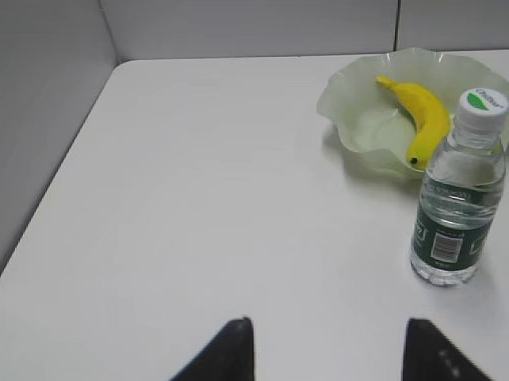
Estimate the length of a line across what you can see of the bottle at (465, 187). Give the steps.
Physical size ≈ 5.5 cm
Endpoints: (425, 176), (500, 197)
Apparent size = √((500 − 425)² + (197 − 176)²) = 78 px
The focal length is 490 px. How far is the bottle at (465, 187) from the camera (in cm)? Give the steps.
Distance = focal length × physical size ÷ apparent size = 490 × 5.5 ÷ 78 = 34.6 cm
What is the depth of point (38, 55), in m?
0.524
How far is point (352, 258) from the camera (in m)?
0.449
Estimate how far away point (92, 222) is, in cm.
49.0
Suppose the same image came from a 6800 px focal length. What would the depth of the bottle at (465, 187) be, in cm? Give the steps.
Distance = focal length × physical size ÷ apparent size = 6800 × 5.5 ÷ 78 = 479.5 cm
